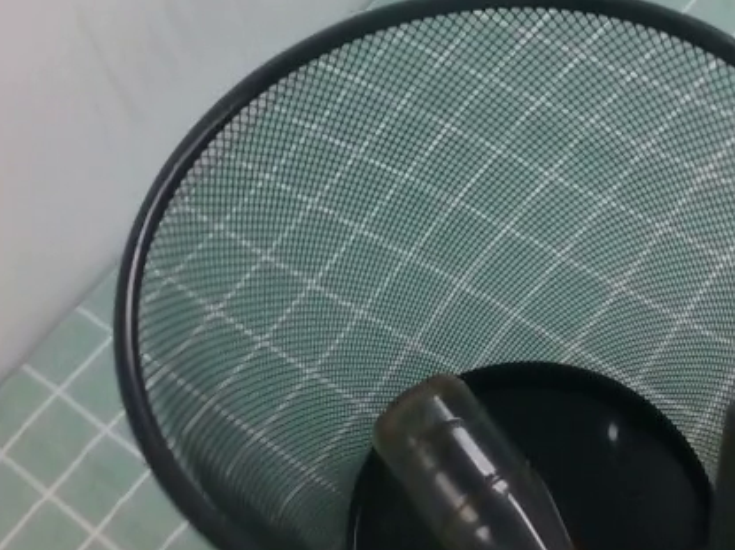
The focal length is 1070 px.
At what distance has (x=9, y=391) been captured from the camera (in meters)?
0.68

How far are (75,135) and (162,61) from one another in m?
0.07

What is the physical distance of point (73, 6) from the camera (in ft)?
1.89

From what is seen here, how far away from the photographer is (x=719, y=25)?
69.4 centimetres

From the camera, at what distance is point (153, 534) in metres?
0.60

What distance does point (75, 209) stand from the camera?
0.64 m

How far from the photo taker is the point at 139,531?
0.61m

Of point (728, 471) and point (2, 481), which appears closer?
point (728, 471)

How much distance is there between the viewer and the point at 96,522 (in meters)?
0.62

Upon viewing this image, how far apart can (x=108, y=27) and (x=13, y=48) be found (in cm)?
6.3

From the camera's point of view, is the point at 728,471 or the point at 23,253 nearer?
the point at 728,471

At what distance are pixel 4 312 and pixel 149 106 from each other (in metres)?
0.15

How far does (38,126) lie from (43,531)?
230 millimetres

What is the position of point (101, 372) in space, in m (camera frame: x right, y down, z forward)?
(-0.165, 0.060, 0.672)

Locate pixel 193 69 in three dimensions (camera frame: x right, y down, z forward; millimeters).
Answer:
(-109, -129, 672)

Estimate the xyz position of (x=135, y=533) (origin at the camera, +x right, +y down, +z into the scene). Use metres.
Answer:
(-0.130, 0.145, 0.608)

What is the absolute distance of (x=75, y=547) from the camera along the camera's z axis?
612mm

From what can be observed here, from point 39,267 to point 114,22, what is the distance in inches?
5.98

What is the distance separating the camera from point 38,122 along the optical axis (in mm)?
590

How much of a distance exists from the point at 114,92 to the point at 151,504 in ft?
0.78

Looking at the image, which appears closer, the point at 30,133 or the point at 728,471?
the point at 728,471
